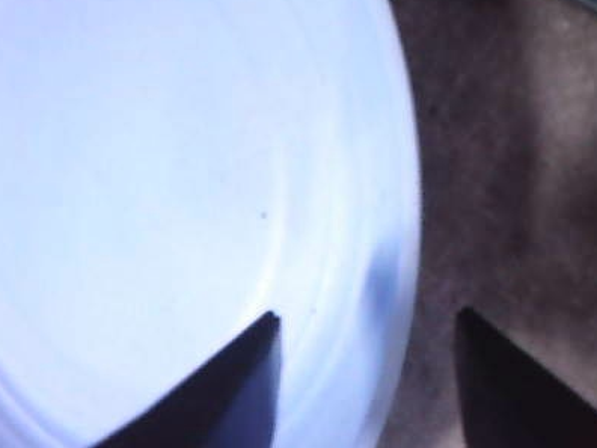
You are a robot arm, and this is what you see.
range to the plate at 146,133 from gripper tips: 7.2 cm
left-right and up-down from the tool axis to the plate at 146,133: left: 5.1 cm, then up: 2.3 cm
